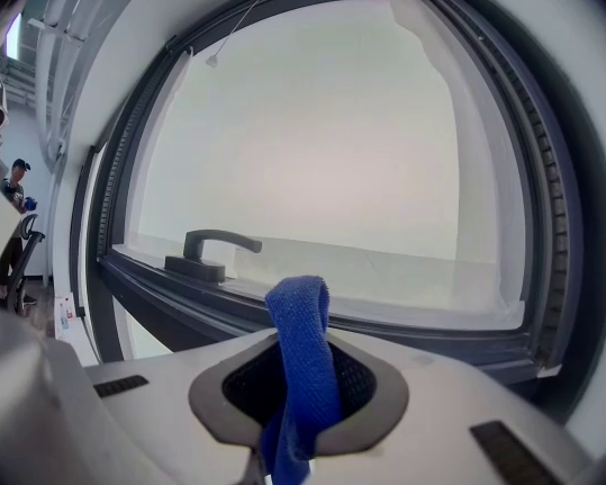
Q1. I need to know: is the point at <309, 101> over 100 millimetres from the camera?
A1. yes

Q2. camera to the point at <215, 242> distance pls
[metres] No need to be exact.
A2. 0.23 metres

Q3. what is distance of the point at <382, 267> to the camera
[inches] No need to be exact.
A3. 6 inches

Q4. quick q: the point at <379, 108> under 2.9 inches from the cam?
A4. no

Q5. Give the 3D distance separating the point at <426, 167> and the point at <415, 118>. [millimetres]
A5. 66 millimetres

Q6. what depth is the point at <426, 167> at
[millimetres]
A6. 150 millimetres

